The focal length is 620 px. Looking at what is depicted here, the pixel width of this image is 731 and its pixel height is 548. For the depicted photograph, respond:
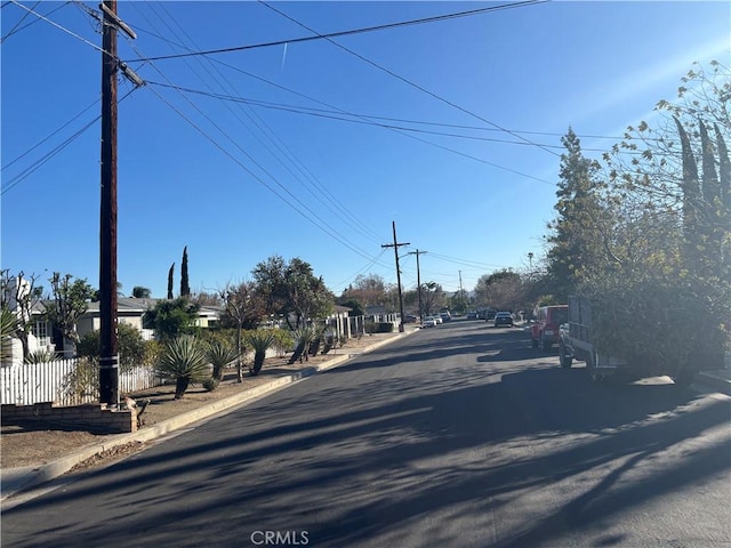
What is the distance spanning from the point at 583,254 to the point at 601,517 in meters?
18.7

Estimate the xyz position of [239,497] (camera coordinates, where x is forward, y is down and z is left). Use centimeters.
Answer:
(682, 246, 139)

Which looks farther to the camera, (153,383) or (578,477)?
(153,383)

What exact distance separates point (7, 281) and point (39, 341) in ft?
27.4

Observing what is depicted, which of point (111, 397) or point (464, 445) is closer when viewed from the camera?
point (464, 445)

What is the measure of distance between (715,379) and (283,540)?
11667 mm

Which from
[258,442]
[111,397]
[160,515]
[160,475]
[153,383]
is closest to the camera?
[160,515]

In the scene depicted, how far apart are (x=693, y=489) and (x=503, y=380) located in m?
10.0

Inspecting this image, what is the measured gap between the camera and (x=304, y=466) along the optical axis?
801 centimetres

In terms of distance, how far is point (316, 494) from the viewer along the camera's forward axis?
6723mm

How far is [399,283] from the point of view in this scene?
229 ft

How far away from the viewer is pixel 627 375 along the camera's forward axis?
568 inches

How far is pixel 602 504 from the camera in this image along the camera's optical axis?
6008 mm

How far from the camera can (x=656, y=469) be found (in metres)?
7.11

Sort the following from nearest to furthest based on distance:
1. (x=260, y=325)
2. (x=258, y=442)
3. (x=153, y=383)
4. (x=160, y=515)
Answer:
(x=160, y=515), (x=258, y=442), (x=153, y=383), (x=260, y=325)

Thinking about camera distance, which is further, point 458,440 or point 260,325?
point 260,325

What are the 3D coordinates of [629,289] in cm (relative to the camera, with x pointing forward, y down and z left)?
(1438, 36, -613)

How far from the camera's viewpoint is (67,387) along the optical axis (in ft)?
46.4

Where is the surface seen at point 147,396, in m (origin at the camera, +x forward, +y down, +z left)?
(16.72, 3.31, 5.86)

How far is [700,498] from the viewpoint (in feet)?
20.0

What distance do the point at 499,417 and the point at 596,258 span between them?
1084 cm

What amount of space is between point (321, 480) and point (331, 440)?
233 centimetres

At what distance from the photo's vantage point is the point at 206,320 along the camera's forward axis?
45.0 m
